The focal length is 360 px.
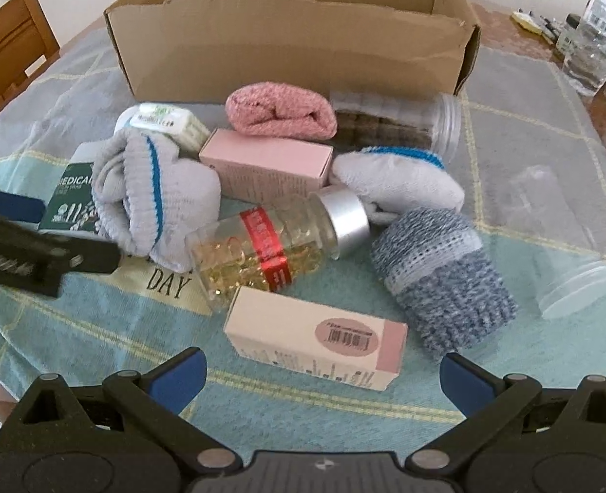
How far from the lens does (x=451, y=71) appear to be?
21.7 centimetres

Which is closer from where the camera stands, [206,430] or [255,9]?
[206,430]

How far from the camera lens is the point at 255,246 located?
0.166 meters

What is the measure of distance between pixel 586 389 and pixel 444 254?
0.102 metres

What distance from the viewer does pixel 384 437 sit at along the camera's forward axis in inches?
6.06

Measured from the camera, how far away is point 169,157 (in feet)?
0.627

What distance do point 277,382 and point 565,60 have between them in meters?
0.501

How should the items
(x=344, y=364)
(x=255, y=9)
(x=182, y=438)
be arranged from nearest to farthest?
1. (x=182, y=438)
2. (x=344, y=364)
3. (x=255, y=9)

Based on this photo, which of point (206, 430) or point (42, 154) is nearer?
point (206, 430)

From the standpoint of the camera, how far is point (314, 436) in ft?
0.510

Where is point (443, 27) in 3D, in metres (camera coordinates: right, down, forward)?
(0.087, -0.143, 0.190)

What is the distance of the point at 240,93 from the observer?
197mm

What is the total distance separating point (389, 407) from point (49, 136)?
37.2 centimetres

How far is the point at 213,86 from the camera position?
27.4 centimetres

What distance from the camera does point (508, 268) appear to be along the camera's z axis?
0.202m

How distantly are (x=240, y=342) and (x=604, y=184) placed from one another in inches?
13.10

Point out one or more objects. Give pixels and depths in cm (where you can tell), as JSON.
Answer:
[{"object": "capsule bottle", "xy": [269, 252], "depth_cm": 16.7}, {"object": "clear cup", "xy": [561, 247]}, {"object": "pink carton", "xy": [269, 164], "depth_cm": 20.0}, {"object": "pink fuzzy roll", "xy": [283, 110], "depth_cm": 20.0}, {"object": "clear jar", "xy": [400, 123]}, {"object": "cream-and-pink carton", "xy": [317, 340], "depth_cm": 14.4}]

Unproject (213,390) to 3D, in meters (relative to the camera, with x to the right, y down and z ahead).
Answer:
(-0.046, 0.072, 0.168)
